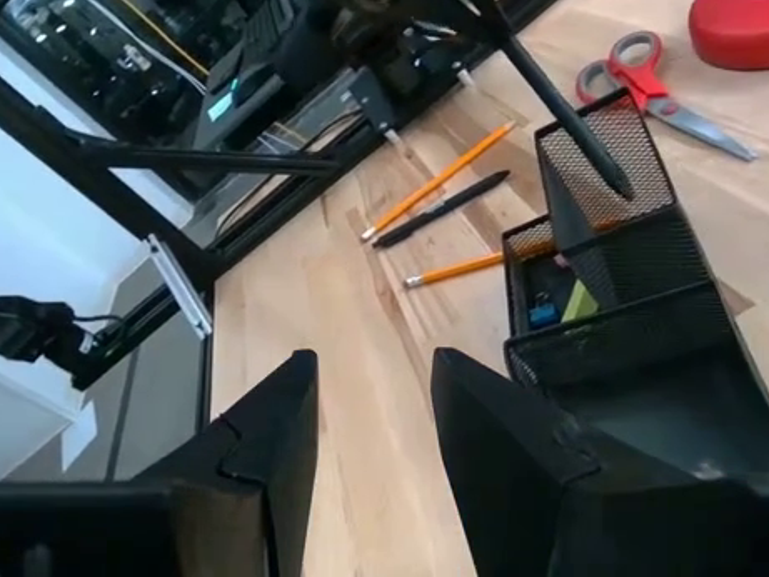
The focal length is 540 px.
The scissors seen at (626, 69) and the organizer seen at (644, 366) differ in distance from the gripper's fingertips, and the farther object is the scissors.
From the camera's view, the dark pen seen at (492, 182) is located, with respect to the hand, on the right.
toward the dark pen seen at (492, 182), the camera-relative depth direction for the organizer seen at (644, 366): farther
